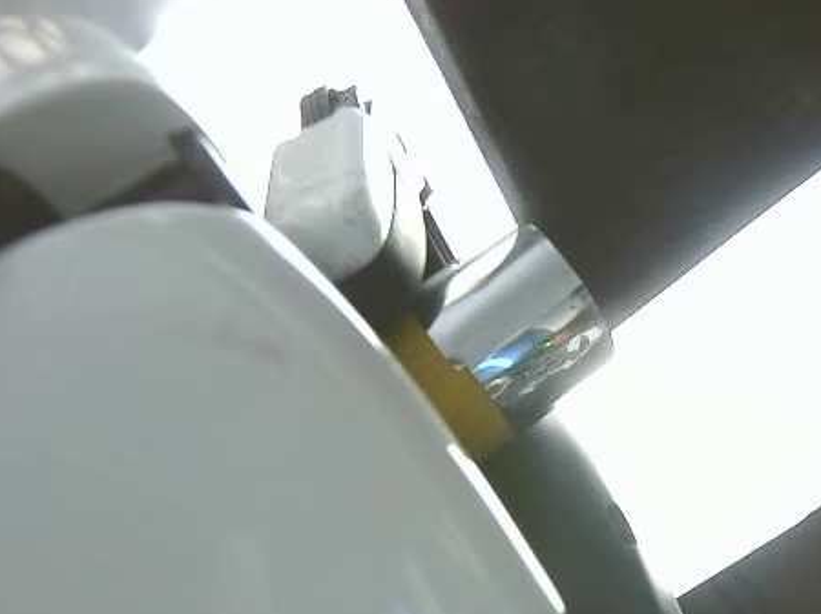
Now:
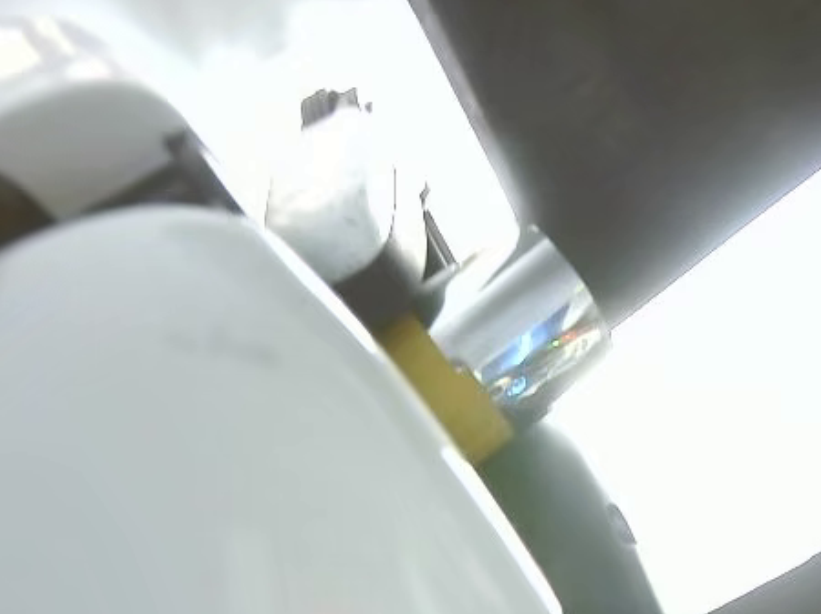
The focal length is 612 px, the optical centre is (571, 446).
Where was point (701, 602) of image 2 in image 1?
[696, 567]
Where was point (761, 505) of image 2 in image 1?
[745, 464]
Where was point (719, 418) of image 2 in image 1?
[686, 378]
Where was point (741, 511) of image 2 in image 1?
[724, 471]
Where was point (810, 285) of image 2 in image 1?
[765, 229]
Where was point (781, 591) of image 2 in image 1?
[806, 546]
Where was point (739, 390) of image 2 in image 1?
[703, 347]
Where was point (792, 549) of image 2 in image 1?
[786, 506]
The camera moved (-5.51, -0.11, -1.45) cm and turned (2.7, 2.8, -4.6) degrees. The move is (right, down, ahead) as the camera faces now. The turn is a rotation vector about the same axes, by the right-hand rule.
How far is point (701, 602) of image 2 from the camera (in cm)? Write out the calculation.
In image 1: (696, 567)
Lens distortion: small
Without the rotation = (696, 567) rotated by (-2.7, -2.8, 4.6) degrees = (655, 605)
Disparity in x = 655 - 701 = -46 px
Pixels from centre = 655 - 571 = 84 px
Depth = (focal length × move right - pixels from centre × move ahead) / disparity = (612 × (-5.51) - 84 × (-1.45)) / (-46) = (-3372.12 - (-121.8)) / (-46) = -3250.32 / (-46) = 70.7 cm
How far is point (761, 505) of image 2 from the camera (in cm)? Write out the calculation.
In image 1: (745, 464)
Lens distortion: small
Without the rotation = (745, 464) rotated by (-2.7, -2.8, 4.6) degrees = (710, 505)
Disparity in x = 710 - 761 = -51 px
Pixels from centre = 710 - 571 = 139 px
Depth = (focal length × move right - pixels from centre × move ahead) / disparity = (612 × (-5.51) - 139 × (-1.45)) / (-51) = (-3372.12 - (-201.55)) / (-51) = -3170.57 / (-51) = 62.2 cm
